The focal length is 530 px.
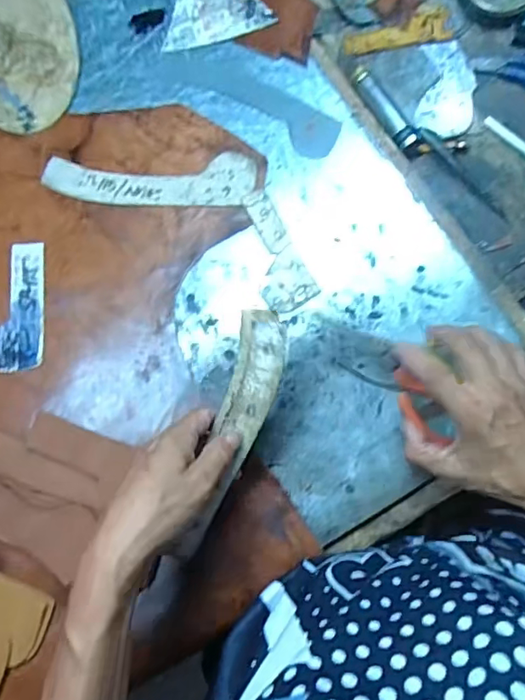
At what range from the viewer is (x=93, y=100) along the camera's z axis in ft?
1.791

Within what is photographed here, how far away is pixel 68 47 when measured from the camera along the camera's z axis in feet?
1.818

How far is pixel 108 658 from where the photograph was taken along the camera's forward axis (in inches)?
12.41

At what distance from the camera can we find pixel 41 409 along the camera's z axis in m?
0.477

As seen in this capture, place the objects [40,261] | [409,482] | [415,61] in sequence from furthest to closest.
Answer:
[415,61] → [40,261] → [409,482]

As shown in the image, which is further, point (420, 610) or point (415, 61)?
point (415, 61)

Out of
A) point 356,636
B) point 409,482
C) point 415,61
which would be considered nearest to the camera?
point 356,636

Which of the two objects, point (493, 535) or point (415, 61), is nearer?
point (493, 535)

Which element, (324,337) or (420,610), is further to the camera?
(324,337)

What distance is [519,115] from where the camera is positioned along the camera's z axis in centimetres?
55.6

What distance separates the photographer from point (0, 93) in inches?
21.37

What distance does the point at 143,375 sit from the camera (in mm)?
489

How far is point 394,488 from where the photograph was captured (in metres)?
0.451

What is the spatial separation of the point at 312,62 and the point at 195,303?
0.921 ft

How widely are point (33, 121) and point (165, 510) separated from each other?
42.5cm

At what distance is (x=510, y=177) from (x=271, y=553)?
44.1cm

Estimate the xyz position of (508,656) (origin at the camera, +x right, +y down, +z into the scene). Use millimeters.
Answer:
(125, 155, 269)

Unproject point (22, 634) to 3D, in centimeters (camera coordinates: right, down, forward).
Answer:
(-19.6, 23.3, 43.5)

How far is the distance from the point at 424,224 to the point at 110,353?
0.320 m

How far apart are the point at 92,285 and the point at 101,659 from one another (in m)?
0.318

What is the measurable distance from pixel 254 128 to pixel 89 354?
279 mm

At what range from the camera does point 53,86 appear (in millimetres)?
549

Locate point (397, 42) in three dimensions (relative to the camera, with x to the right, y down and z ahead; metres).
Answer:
(0.146, -0.333, 0.574)
